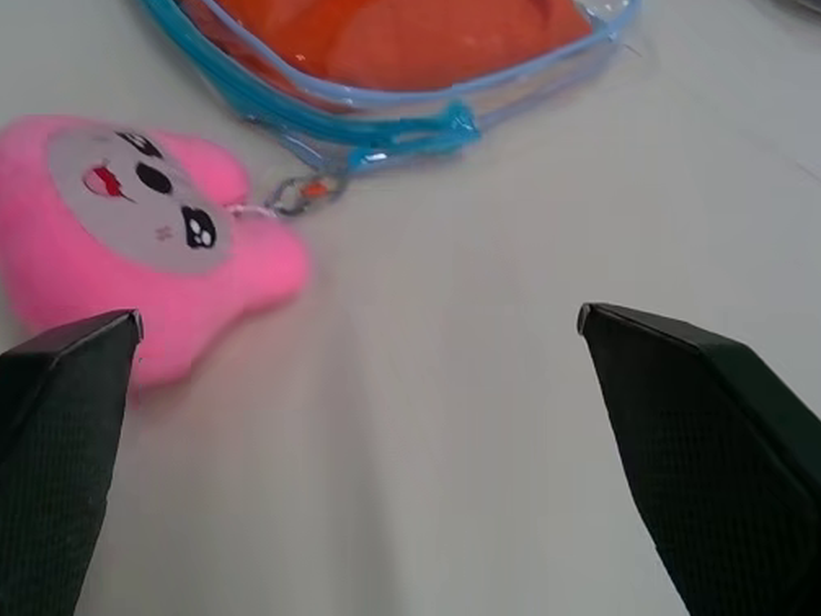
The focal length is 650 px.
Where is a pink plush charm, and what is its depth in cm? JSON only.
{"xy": [98, 218], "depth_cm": 16.8}
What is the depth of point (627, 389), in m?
0.089
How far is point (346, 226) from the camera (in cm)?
25.4
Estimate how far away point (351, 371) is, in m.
0.218
